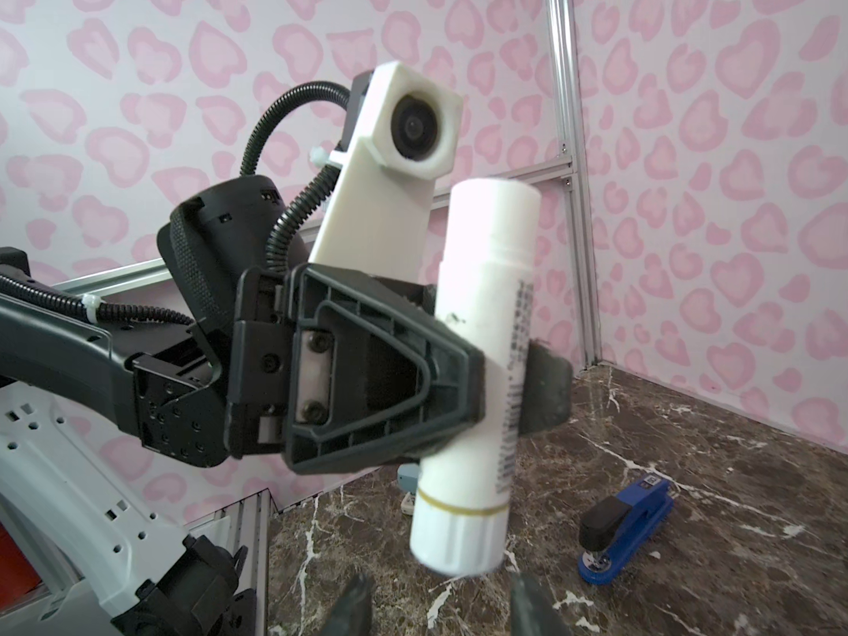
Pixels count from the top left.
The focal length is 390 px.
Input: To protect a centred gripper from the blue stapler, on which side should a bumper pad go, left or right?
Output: Right.
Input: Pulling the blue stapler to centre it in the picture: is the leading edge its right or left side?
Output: Left.
